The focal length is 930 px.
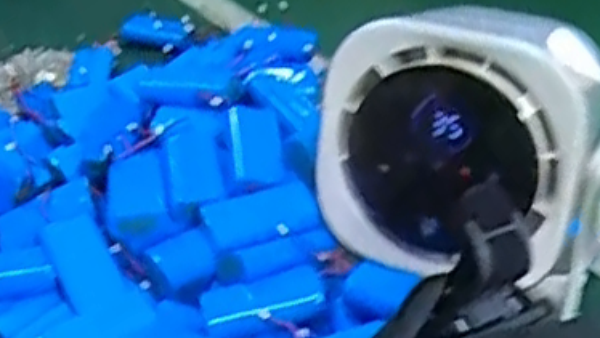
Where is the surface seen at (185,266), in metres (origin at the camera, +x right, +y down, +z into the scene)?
(-0.068, 0.058, 0.546)

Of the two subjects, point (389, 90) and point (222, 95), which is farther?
point (222, 95)

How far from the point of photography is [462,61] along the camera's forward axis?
48.6 cm

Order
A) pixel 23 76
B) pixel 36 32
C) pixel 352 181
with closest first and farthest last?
pixel 352 181
pixel 23 76
pixel 36 32

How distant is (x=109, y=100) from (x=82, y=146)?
0.039 metres

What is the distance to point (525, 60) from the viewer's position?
1.521 ft

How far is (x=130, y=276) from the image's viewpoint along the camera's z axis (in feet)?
1.924

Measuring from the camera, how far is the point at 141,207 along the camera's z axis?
1.882ft

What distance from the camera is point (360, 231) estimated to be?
1.774 feet

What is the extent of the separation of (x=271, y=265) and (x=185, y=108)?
0.491 feet

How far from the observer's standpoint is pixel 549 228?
0.478m

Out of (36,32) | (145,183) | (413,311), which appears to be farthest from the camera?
(36,32)

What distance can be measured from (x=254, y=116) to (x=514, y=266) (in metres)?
0.241

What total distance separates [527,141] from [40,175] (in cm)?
33.2

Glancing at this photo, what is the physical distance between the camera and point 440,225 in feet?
1.672

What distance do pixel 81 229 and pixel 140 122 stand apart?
9.9cm

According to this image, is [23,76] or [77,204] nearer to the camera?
[77,204]

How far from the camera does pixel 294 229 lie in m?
0.545

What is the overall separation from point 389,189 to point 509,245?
0.326 feet

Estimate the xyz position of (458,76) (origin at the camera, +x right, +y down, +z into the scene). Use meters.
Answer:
(0.083, -0.049, 0.489)

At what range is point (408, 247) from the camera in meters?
0.530

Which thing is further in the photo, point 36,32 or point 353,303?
point 36,32

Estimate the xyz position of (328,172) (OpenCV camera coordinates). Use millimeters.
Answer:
(16, 2, 541)
